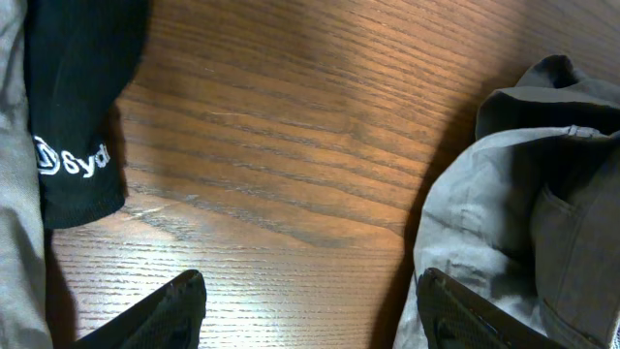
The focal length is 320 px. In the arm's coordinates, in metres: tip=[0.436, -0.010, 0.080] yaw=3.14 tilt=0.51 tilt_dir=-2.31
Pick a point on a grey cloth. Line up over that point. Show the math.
Grey cloth: pixel (519, 223)
Going straight down, the gripper lands at: (256, 221)
Gap right in the image ≈ 0.173 m
Gap up in the image ≈ -0.008 m
Image right, in the arm's axes = (cos(yaw), sin(yaw)) = (cos(3.14), sin(3.14)) = (-1.000, 0.002)
Image up, in the arm's axes = (-sin(yaw), cos(yaw)) = (-0.002, -1.000)
Move = gap right · image right + gap up · image up = 0.173 · (-1.000, 0.002) + (-0.008) · (-0.002, -1.000) = (-0.173, 0.008) m
Target = tip + move = (0.436, -0.010) + (-0.173, 0.008) = (0.263, -0.002) m
Distance to move = √((-0.173)² + 0.008²) = 0.173 m
Lined up to begin with (within 0.02 m)? 0.173 ≥ 0.02, so no
